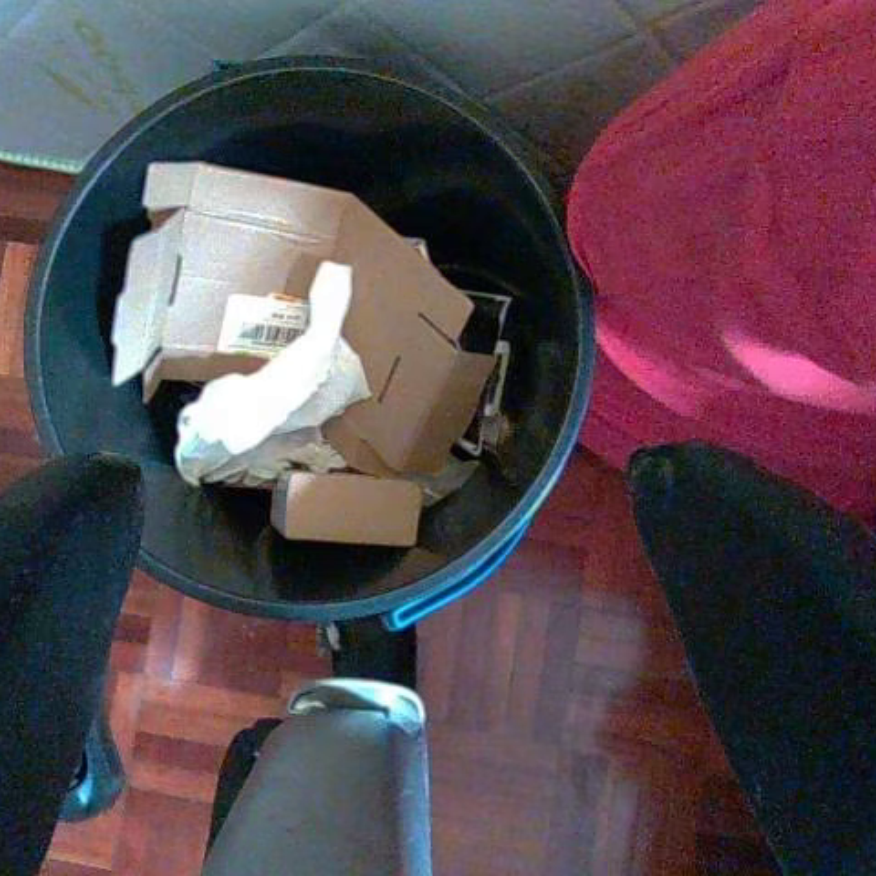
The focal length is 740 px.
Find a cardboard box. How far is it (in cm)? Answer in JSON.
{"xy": [351, 510], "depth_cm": 41.2}
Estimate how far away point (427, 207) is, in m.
0.464
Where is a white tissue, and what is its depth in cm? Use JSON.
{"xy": [314, 378], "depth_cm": 43.6}
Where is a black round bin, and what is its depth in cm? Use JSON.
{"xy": [417, 150], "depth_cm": 40.9}
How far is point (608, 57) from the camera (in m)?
0.381
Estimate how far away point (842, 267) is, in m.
0.168
